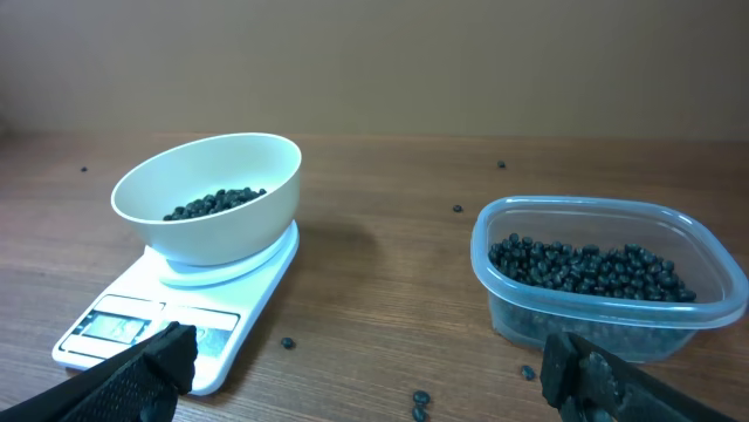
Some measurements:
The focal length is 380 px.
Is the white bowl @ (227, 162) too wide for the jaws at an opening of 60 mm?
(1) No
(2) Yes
2
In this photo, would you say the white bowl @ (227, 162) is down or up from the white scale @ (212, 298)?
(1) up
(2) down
1
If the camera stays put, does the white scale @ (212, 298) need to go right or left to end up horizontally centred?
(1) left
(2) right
2
